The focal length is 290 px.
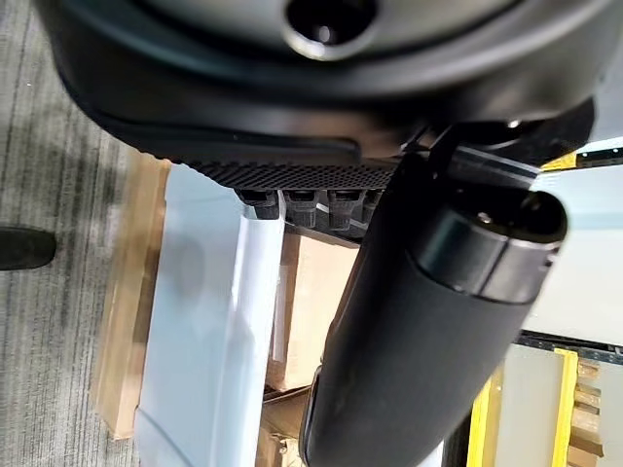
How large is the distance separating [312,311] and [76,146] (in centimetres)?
49.5

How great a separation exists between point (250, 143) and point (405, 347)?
52 mm

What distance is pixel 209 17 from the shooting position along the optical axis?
0.140 ft

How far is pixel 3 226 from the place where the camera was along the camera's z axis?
44.2cm

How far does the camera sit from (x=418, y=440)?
0.071 meters

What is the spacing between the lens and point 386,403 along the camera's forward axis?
0.067 m

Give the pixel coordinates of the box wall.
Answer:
[209, 320]

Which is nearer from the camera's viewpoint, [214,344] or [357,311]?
[357,311]

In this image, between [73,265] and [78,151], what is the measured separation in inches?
7.65

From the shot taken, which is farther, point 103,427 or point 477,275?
point 103,427

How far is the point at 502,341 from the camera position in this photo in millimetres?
59

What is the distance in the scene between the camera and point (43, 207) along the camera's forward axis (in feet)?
1.559

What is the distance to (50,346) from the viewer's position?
0.496 m

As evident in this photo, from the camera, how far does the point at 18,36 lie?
0.435 m

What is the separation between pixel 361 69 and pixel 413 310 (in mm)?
43

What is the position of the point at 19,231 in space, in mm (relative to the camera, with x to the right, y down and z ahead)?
(-468, -21, 447)

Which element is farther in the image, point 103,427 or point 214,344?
point 103,427

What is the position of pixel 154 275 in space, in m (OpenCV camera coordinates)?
(-0.248, 0.045, 0.427)
